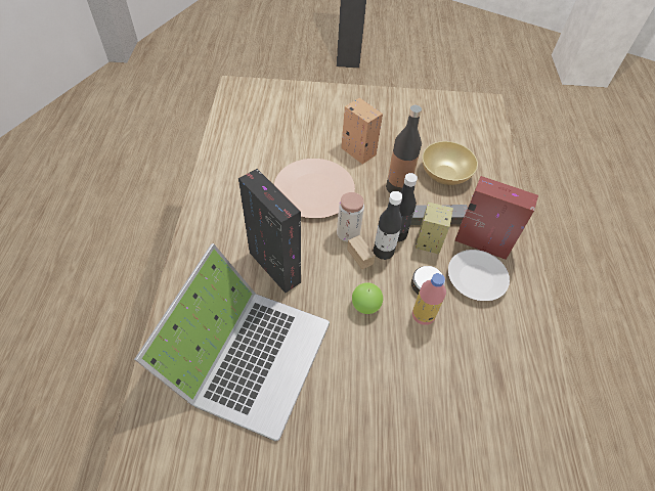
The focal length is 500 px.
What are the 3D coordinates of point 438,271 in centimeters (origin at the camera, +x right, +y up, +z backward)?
(29.5, -6.9, -132.2)

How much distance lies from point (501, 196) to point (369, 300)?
0.422m

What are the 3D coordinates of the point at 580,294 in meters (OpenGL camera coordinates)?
(1.193, -0.229, -2.339)

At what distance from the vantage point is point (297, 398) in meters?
1.131

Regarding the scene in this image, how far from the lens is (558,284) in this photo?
7.759 ft

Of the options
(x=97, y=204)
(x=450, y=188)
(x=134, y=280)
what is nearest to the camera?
(x=450, y=188)

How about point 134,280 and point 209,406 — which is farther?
point 134,280

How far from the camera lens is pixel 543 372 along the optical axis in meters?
1.202

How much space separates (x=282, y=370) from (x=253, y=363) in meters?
0.073

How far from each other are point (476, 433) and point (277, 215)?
25.83 inches

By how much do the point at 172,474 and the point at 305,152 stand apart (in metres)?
1.005

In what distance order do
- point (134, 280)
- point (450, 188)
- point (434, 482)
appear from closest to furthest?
point (434, 482), point (450, 188), point (134, 280)

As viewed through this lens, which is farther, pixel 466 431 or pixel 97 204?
pixel 97 204

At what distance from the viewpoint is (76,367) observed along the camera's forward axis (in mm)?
2031

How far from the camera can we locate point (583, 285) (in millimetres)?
2367

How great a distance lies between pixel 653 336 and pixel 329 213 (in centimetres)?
172.1

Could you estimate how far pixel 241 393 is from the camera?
44.49 inches

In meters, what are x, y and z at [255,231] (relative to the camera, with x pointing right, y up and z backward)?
(-0.180, 0.034, -1.237)

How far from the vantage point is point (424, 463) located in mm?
1068

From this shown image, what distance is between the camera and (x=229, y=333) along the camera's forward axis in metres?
1.206

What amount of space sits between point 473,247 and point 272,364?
657mm

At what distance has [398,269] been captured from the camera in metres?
1.363
